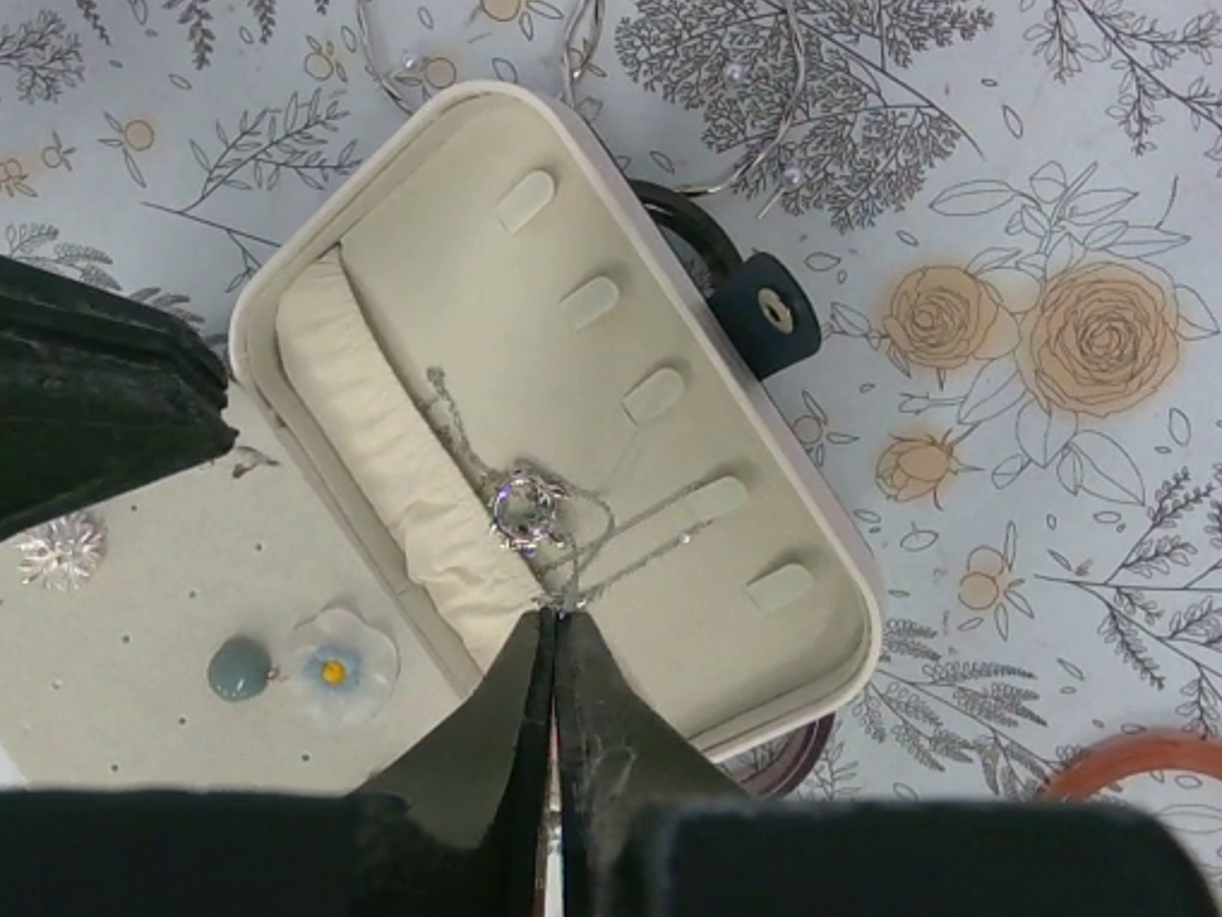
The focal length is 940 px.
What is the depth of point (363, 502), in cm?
24.5
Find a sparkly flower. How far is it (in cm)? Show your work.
Pixel: (61, 550)
Endpoints: (20, 550), (104, 550)
Apparent size = 104 − 20 = 84 px
Real size ≈ 2.1 cm
Distance = focal length × real size / apparent size = 940 × 2.1 / 84 = 23.5 cm
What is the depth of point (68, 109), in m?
0.263
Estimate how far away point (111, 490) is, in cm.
10.2
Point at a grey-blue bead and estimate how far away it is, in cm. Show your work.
Pixel: (243, 661)
Endpoints: (207, 668), (270, 668)
Apparent size = 270 − 207 = 63 px
Real size ≈ 1.5 cm
Distance = focal length × real size / apparent size = 940 × 1.5 / 63 = 22.4 cm
